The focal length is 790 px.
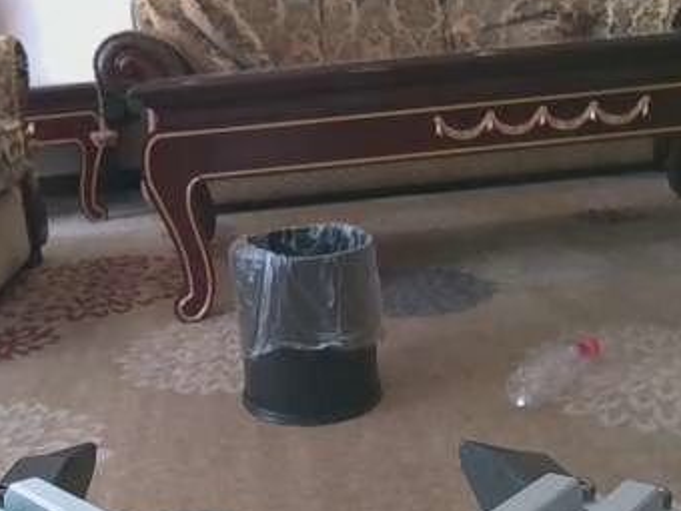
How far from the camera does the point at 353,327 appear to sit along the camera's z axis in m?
1.156

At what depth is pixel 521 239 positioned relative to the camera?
220.7 cm

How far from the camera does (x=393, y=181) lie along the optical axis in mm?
2893

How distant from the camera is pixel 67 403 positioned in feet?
4.265

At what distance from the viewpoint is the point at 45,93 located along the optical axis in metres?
2.679

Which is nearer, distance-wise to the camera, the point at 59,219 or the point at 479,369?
the point at 479,369

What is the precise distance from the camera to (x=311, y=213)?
107.51 inches

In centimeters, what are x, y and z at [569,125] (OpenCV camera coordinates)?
(47.2, -27.1, 172.7)

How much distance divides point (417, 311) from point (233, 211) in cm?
130.9

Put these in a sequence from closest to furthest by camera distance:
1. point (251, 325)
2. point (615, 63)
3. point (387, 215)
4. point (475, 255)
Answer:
point (251, 325), point (615, 63), point (475, 255), point (387, 215)

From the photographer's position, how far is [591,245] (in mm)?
2089

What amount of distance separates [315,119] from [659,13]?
181.8 cm

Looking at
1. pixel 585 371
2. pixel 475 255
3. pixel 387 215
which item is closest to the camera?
pixel 585 371

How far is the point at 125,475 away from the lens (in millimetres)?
1058

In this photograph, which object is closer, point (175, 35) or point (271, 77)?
point (271, 77)

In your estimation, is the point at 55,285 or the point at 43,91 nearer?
the point at 55,285

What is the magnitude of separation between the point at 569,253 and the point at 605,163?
3.596 feet

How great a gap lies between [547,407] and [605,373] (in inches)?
6.50

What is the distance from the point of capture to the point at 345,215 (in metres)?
2.624

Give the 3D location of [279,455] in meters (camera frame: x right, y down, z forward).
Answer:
(-0.087, 0.282, 1.102)

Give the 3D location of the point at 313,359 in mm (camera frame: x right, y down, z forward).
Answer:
(-42, 153, 1161)

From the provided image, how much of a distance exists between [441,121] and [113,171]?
2.080 meters

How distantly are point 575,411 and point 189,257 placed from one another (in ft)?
2.734
